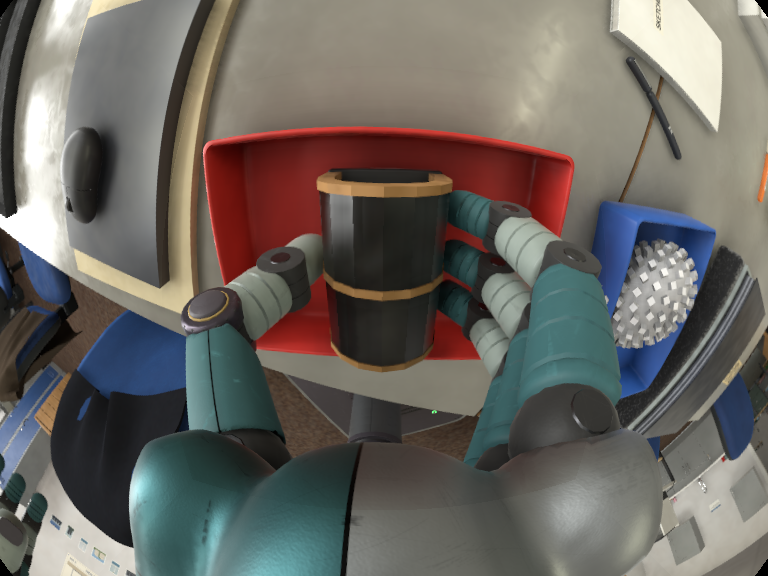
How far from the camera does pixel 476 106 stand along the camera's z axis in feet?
0.617

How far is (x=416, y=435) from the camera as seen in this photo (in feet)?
5.200

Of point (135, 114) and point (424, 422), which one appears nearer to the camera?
point (135, 114)

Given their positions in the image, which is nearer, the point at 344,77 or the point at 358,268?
the point at 358,268

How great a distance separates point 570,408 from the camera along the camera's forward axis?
49 millimetres

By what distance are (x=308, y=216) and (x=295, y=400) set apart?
1.447 meters

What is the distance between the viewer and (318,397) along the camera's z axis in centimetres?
99.1

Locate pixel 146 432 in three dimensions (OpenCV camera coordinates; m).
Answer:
(-0.289, 0.176, 0.226)

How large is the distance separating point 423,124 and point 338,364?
0.878ft

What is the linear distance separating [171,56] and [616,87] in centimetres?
40.4

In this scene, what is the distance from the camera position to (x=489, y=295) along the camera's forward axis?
0.159 m

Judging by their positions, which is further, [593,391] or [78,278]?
[78,278]

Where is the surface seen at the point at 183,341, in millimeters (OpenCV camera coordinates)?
(-323, 86, 371)

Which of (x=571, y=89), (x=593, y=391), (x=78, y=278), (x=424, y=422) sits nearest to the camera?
(x=593, y=391)

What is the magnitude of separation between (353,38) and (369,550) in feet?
0.878

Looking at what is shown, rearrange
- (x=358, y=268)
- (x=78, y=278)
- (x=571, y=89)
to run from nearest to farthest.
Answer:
1. (x=358, y=268)
2. (x=571, y=89)
3. (x=78, y=278)

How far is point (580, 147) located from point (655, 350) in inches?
12.76

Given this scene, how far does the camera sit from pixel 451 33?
0.157 meters

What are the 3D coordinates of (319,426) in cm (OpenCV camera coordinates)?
(-39.4, 84.6, 155.8)

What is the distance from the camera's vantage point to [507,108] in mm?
186

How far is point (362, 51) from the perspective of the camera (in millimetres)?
168

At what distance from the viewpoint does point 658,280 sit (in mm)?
177

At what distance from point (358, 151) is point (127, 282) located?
13.08 inches
